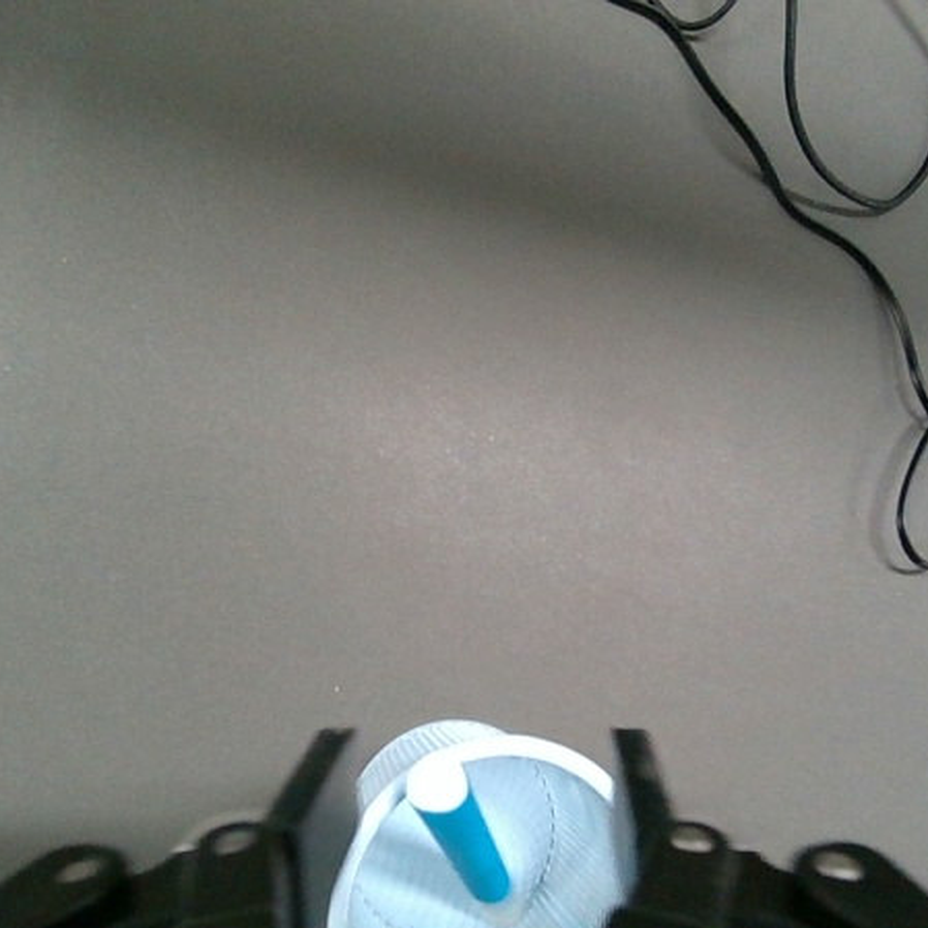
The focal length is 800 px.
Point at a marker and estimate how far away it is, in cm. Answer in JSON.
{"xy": [441, 794], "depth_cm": 20.3}
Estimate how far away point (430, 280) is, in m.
0.34
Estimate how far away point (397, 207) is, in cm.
33.9
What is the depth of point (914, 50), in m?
0.42
